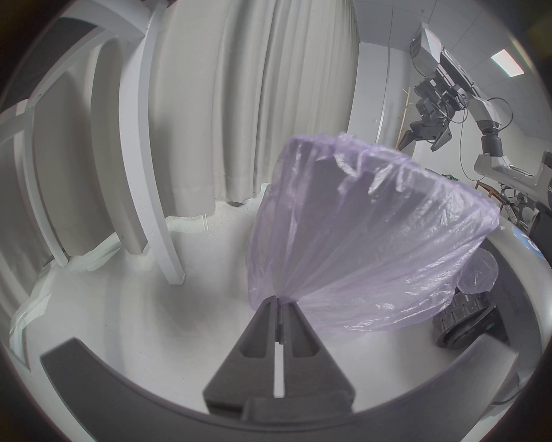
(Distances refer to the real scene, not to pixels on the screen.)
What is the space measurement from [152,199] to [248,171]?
1.112 ft

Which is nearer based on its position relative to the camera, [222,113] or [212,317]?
[212,317]

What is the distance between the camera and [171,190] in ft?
1.069

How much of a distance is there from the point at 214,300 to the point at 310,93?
101.9 cm

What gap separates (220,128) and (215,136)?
3.0cm

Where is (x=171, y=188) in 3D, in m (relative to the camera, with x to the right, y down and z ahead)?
(-0.259, -0.081, 0.323)

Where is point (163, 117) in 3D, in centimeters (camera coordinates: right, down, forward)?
(-24.8, -23.1, 23.9)

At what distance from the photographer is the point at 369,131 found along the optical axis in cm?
218.7

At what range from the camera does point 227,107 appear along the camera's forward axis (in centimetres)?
34.2

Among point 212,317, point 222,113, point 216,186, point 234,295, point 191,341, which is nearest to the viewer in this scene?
point 191,341

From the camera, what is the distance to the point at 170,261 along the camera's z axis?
190 millimetres

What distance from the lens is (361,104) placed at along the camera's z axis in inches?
75.93

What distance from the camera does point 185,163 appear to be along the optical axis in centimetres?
30.9

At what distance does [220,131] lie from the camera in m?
0.388

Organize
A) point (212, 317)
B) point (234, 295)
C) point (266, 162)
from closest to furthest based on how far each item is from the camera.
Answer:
point (212, 317) → point (234, 295) → point (266, 162)

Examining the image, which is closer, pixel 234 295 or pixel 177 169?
pixel 234 295

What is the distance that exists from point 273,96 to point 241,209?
1.596 ft

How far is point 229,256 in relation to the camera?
1.025ft

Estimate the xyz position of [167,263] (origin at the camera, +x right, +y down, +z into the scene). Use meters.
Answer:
(-0.162, 0.064, 0.189)

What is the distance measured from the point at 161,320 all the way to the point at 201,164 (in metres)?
0.334

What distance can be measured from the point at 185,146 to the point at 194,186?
102 mm

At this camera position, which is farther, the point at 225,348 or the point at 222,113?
the point at 222,113

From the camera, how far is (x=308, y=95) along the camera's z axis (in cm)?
67.6
